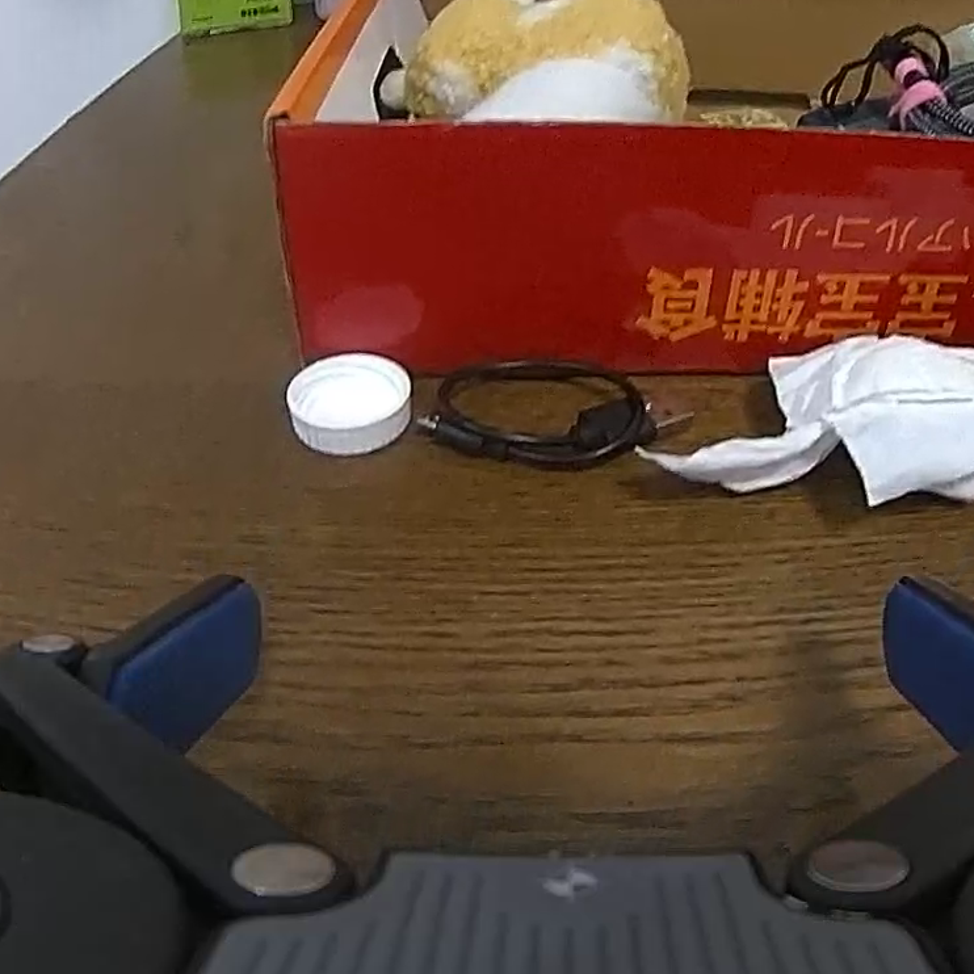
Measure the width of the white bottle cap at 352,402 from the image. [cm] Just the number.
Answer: 3.0
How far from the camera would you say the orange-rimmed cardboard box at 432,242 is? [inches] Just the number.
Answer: 9.0
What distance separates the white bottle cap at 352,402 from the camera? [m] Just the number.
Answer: 0.230
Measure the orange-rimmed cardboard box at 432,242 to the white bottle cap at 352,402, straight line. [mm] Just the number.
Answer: 43
